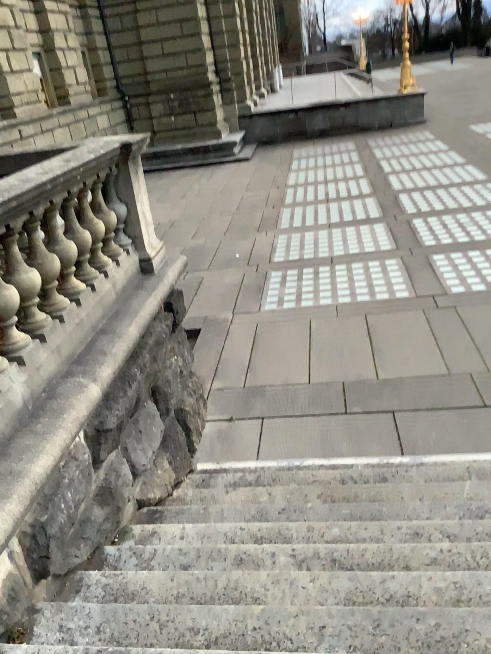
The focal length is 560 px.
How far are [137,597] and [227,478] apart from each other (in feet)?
6.36

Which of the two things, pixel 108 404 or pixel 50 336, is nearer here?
pixel 50 336

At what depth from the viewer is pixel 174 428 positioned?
15.5 feet

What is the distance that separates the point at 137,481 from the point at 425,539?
198 cm

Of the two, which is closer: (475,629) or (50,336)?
(475,629)

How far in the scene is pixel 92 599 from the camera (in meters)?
2.60

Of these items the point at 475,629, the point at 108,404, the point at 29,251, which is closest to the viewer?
the point at 475,629

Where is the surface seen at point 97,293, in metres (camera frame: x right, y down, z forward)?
(-1.03, -0.23, 3.91)

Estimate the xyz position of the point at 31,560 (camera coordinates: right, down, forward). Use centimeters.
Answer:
(-98, 107, 257)

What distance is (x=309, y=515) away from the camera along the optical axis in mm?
3553

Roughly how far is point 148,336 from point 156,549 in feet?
5.04

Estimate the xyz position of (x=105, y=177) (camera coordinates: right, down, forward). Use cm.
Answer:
(-109, -116, 436)

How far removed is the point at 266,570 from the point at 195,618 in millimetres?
507

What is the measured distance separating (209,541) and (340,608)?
3.49ft

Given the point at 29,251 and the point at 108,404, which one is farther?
the point at 108,404

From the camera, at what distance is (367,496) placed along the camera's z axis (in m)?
3.82

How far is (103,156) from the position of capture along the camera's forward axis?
3.89m

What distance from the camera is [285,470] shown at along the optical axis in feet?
15.3

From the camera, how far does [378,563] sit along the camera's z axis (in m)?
2.78

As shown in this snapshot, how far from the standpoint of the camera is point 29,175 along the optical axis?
10.2ft

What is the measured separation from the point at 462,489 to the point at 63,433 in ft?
8.61

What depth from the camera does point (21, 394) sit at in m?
2.85

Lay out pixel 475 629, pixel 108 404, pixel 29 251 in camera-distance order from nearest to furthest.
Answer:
pixel 475 629 < pixel 29 251 < pixel 108 404
